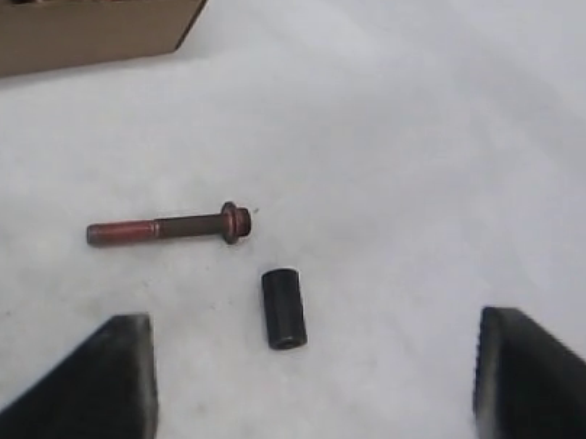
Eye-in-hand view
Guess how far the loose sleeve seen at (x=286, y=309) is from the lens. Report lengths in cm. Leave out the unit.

32.4

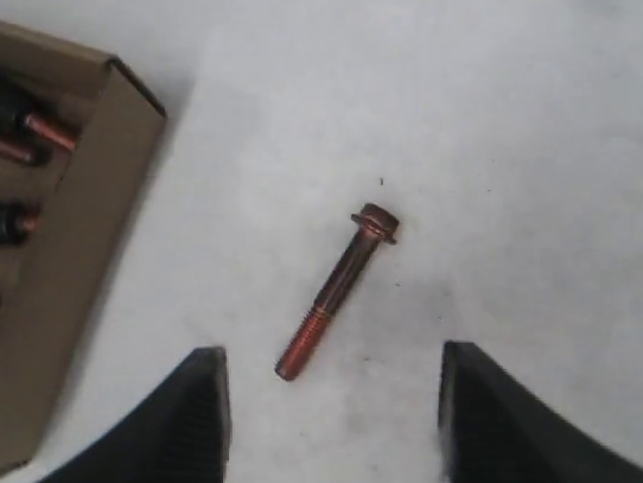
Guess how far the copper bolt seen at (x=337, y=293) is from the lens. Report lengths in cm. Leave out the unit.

23.2

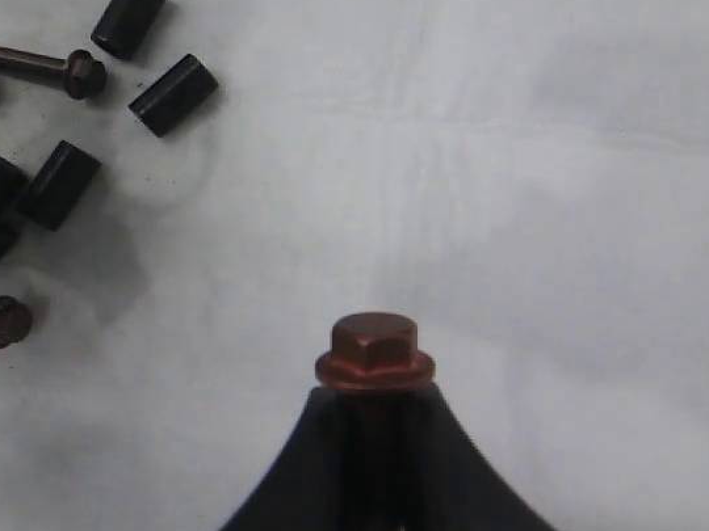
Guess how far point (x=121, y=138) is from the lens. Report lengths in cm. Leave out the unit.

27.1

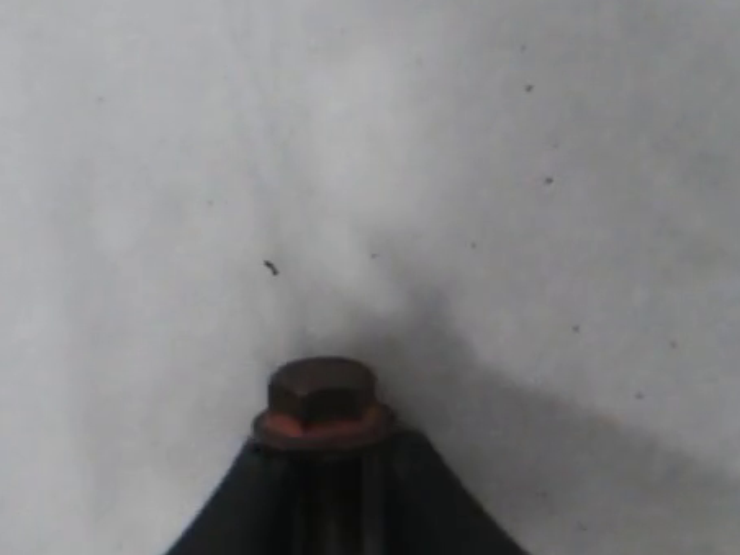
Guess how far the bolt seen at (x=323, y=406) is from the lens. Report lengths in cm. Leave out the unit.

11.1

